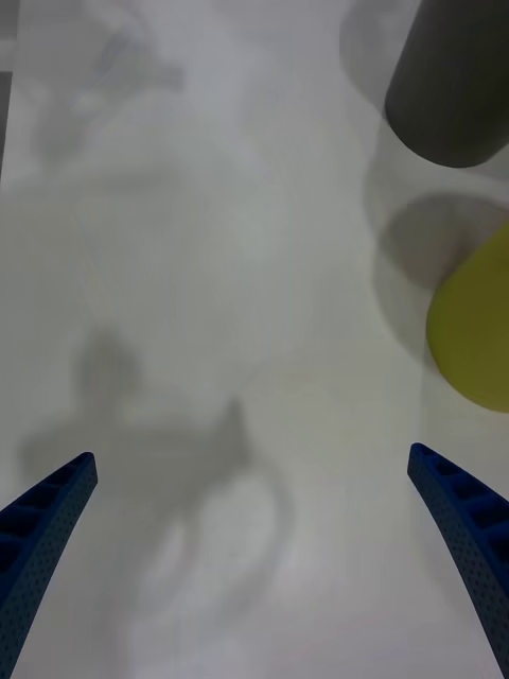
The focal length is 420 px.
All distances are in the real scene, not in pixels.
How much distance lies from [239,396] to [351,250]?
193mm

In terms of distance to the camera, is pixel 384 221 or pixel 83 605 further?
pixel 384 221

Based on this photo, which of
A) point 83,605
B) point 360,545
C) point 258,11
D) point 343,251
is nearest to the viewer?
point 83,605

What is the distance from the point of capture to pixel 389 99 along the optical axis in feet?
1.585

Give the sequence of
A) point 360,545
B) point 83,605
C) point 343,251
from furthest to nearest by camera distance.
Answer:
point 343,251 → point 360,545 → point 83,605

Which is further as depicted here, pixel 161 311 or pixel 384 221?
pixel 384 221

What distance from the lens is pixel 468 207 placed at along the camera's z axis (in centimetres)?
46.5

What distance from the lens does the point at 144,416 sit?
367 millimetres

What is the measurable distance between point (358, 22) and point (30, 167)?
446 millimetres

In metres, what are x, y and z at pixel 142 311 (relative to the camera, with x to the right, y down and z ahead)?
(-0.101, -0.030, 0.393)

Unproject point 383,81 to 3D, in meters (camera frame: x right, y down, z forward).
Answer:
(0.164, -0.322, 0.507)

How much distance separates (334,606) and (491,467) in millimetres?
192

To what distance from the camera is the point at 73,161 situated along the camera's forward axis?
0.425m

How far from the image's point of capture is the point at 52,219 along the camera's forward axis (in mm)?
404

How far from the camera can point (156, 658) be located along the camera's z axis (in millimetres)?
320

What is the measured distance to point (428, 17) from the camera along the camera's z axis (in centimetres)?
38.3

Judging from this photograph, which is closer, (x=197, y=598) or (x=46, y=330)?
(x=197, y=598)

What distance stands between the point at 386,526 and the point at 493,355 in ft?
0.567

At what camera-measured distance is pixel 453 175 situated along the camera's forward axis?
47.6cm

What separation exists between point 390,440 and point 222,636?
0.217 meters

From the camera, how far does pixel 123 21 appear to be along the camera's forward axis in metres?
0.485

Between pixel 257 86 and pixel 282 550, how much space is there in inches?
19.50

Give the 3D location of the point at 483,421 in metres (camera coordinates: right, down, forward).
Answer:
(0.224, 0.076, 0.398)
